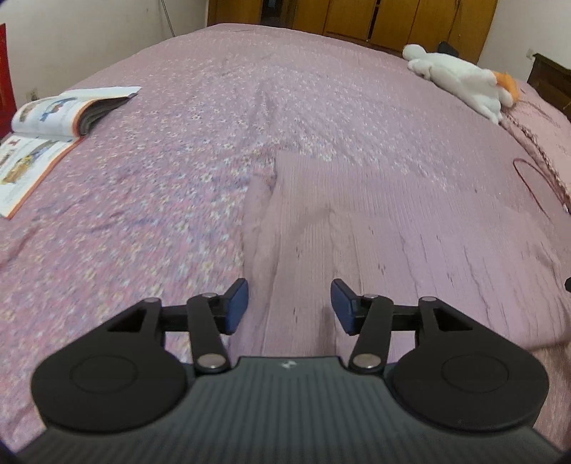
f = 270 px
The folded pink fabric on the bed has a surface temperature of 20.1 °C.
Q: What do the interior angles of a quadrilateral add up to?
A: 360 degrees
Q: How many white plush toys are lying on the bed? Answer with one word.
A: One
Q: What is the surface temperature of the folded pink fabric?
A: 20.1 °C
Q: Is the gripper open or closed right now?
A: The gripper is open.
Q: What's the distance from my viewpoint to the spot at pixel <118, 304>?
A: 0.167 m
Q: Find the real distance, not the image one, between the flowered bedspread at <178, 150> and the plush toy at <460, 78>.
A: 1.027 m
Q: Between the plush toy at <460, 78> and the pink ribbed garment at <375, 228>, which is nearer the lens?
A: the pink ribbed garment
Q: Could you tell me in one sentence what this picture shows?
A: A black two-fingered gripper is above a bed with a pale pink patterned cover, where a folded pink fabric item lies near an open magazine and a white plush toy.
